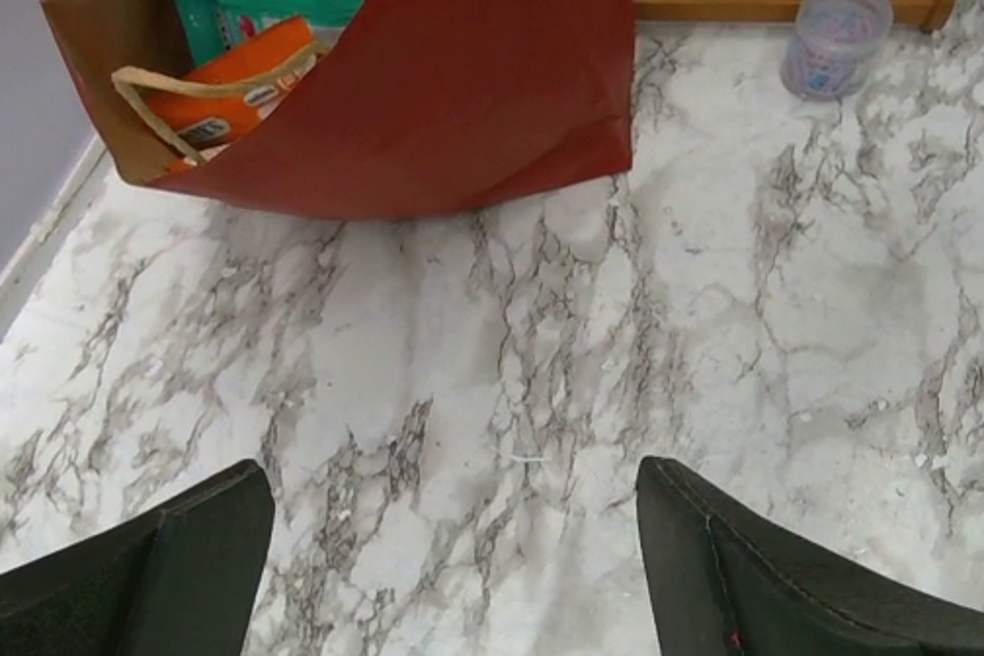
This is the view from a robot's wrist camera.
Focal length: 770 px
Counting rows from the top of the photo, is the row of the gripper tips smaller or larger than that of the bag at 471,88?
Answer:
larger
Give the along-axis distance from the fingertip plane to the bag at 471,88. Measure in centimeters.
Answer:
28.5
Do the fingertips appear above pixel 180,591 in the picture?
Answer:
yes
